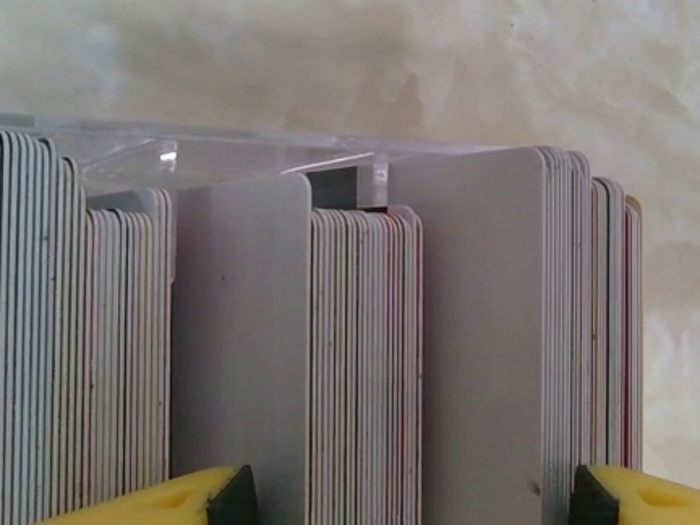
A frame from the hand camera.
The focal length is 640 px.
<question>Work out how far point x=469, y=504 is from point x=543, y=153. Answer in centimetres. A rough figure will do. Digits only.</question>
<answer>5</answer>
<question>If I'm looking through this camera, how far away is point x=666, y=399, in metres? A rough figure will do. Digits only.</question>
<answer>0.21</answer>
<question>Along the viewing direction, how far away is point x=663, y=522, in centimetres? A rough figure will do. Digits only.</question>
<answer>7</answer>
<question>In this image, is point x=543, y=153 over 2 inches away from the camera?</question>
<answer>Yes</answer>
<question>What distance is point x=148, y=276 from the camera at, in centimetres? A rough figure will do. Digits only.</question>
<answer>10</answer>
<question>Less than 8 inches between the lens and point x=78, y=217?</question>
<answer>Yes</answer>
